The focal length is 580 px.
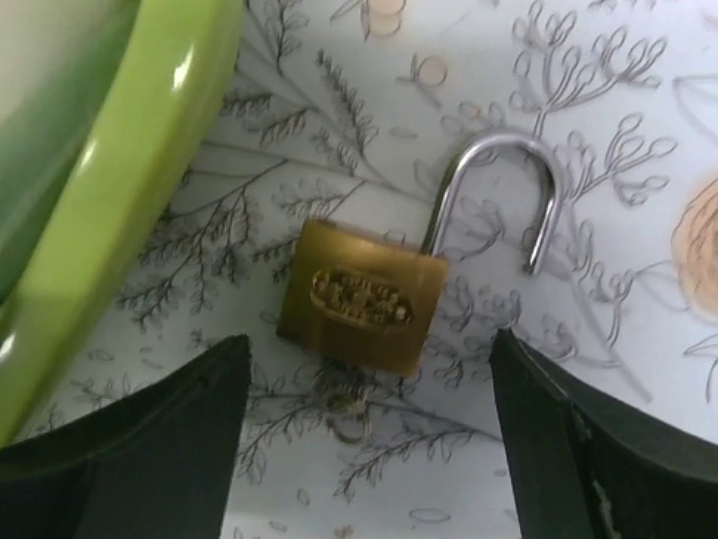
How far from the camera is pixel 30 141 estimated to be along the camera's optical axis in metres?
0.07

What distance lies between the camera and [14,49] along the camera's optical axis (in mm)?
76

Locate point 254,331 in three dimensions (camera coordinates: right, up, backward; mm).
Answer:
(-28, -17, -159)

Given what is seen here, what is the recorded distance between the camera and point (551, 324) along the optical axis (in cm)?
14.8

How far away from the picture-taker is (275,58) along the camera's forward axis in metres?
0.14

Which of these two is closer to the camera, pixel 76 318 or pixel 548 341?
pixel 76 318

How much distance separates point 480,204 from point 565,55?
4.0 centimetres

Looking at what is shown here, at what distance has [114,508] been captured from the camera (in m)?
0.07

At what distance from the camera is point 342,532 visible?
168 mm

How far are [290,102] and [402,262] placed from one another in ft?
0.16

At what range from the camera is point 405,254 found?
0.454 ft

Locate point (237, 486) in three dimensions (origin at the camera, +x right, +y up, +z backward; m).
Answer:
(-0.035, -0.063, -0.169)

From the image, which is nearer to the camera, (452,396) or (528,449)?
(528,449)

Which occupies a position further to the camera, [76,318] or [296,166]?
[296,166]

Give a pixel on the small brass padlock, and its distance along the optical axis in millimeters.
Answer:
(362, 297), 142 millimeters

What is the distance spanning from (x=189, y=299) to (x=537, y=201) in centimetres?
9.5

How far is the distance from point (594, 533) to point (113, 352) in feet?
0.44

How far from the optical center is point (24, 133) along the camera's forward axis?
0.237ft
